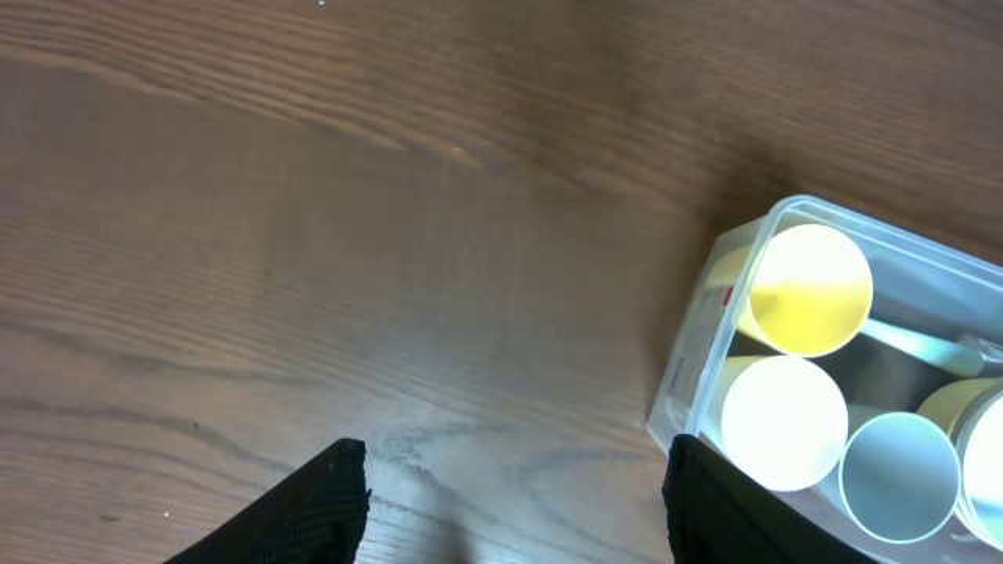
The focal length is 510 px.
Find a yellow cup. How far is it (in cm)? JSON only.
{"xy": [806, 310], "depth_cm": 32.7}
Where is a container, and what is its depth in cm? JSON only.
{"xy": [937, 287], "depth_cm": 33.8}
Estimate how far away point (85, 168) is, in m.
0.368
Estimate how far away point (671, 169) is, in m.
0.385
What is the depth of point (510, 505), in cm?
37.7
